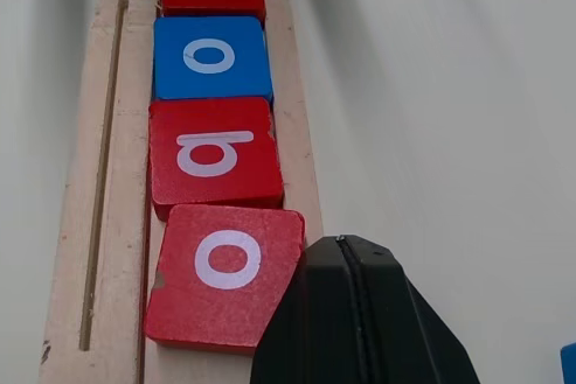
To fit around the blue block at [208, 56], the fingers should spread 0.03 m.
